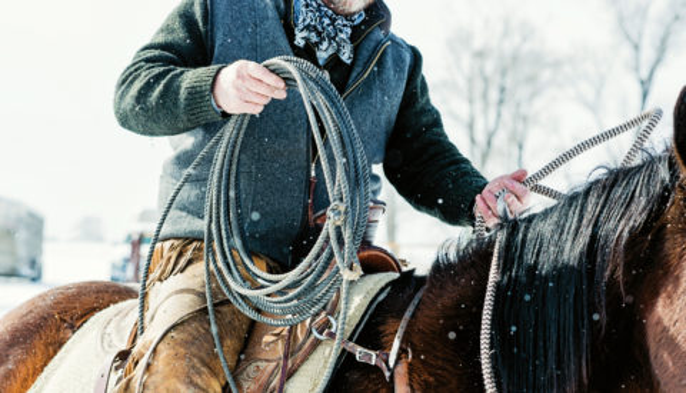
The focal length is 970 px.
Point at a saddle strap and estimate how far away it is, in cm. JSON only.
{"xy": [365, 355], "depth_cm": 227.0}
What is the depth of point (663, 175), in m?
1.999
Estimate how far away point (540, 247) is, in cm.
214.4
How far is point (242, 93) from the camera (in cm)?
241.8
